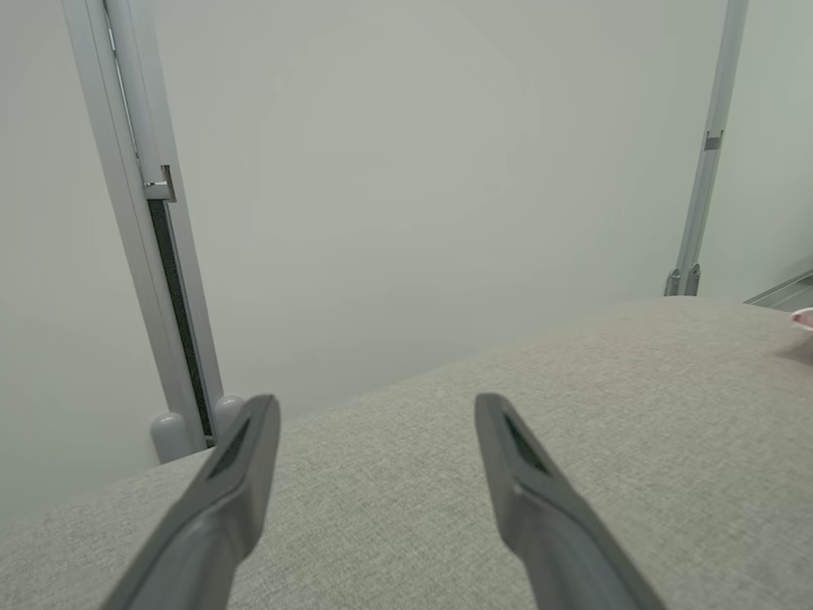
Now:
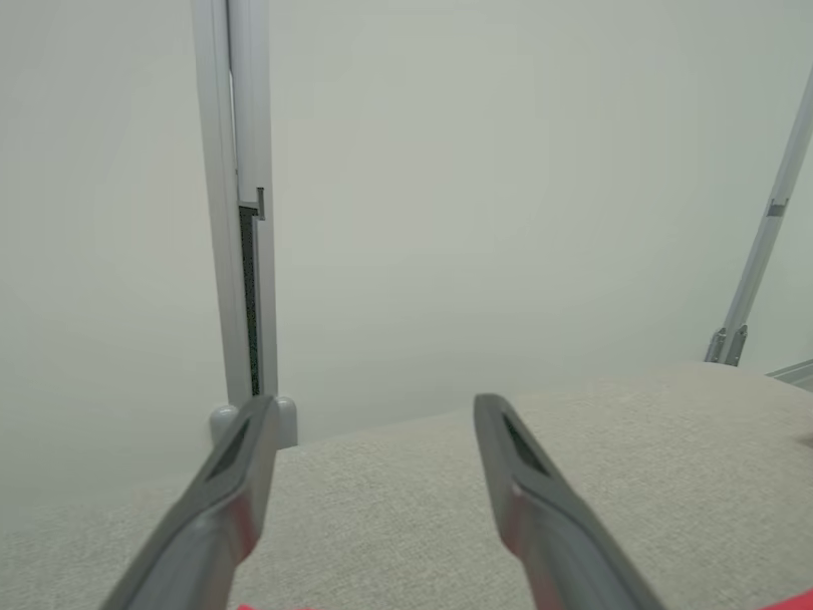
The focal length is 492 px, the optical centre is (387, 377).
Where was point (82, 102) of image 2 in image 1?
out of view
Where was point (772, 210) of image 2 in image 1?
[709, 143]
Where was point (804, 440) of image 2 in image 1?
[783, 353]
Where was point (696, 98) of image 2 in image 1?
[619, 31]
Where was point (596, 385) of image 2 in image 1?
[557, 331]
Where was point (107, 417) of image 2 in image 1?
[32, 445]
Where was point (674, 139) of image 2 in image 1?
[603, 77]
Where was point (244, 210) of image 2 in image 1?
[153, 199]
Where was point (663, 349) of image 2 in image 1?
[622, 298]
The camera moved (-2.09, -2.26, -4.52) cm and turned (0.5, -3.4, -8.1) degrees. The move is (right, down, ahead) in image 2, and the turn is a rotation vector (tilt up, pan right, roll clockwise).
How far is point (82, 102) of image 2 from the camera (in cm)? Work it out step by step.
In image 1: out of view, so can't triangulate
Estimated depth ≈ 43.8 cm
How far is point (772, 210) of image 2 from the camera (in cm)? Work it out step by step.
In image 1: (709, 143)
Lens distortion: too large to triangulate
Estimated depth ≈ 93.3 cm
